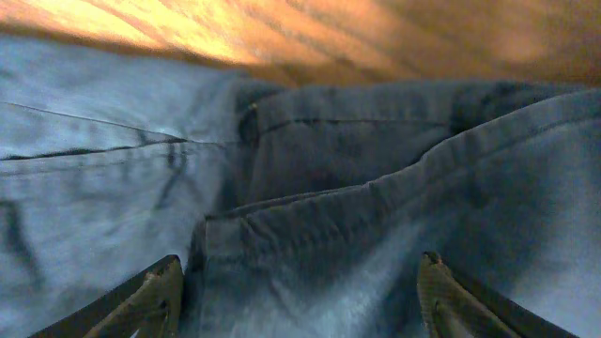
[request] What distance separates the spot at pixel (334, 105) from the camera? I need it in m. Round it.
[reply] The spot at pixel (334, 105) sits about 0.14 meters away.
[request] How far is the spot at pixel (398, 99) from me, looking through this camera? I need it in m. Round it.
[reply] The depth is 0.14 meters.
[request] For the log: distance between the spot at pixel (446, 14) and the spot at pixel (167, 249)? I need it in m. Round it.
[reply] They're about 0.16 meters apart.
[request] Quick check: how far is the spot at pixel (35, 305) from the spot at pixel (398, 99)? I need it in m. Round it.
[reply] Approximately 0.19 meters.
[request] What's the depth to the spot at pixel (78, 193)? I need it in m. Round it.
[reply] Looks like 0.14 meters.
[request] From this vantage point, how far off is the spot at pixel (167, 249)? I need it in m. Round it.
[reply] Estimated at 0.14 meters.
